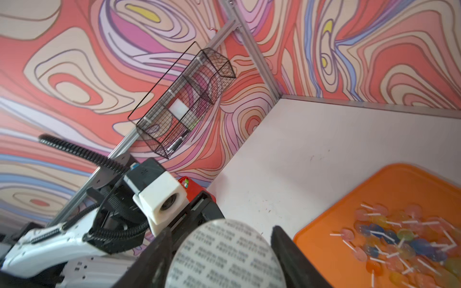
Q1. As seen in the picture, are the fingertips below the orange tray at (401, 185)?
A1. Yes.

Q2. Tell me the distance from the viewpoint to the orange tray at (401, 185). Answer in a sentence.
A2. It's roughly 13.3 inches from the lens.

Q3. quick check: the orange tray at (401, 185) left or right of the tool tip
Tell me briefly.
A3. Hmm, right.

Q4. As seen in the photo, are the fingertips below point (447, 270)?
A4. No.

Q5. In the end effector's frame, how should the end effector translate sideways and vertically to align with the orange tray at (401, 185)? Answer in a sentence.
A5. It's 14.7 inches to the right and 5.4 inches down.

